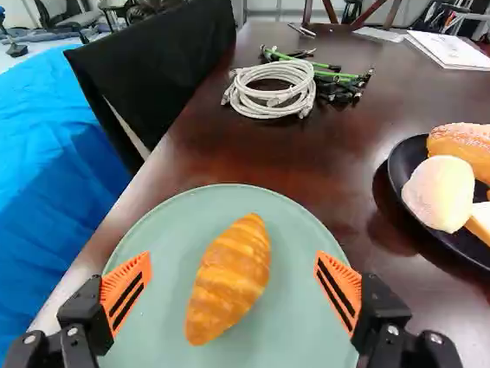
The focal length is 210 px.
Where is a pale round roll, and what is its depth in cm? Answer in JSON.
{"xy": [439, 193], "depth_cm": 22.6}
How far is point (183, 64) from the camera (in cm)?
51.2
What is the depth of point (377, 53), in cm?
59.1
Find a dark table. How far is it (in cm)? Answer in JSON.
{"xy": [196, 137], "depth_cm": 37.5}
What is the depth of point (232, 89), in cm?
44.1
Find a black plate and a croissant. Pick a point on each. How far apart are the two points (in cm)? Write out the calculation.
Black plate: pixel (414, 219), depth: about 26.5 cm
Croissant: pixel (229, 279), depth: about 18.2 cm
Difference in the image plane: about 24.3 cm
Depth difference = 26.5 - 18.2 = 8.3 cm
Straight-line distance = sqrt(difference in the image plane^2 + depth difference^2) = sqrt(24.3^2 + 8.3^2) = 25.7 cm
